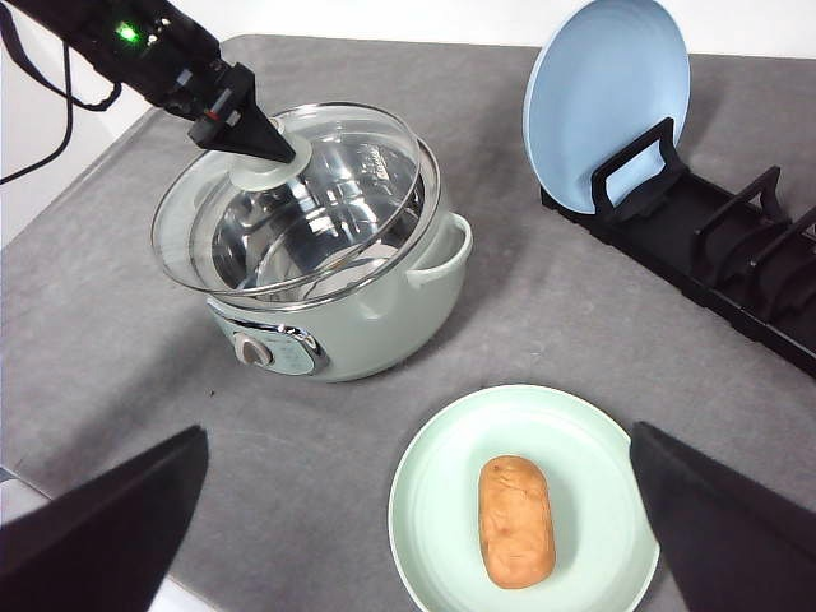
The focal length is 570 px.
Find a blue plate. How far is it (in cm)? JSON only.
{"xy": [604, 94], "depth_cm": 57.0}
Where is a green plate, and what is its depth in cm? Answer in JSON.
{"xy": [440, 510], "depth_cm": 46.0}
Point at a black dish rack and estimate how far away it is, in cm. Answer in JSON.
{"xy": [715, 249], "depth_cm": 53.8}
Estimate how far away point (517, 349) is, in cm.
54.0
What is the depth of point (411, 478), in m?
0.47
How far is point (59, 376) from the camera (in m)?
0.66
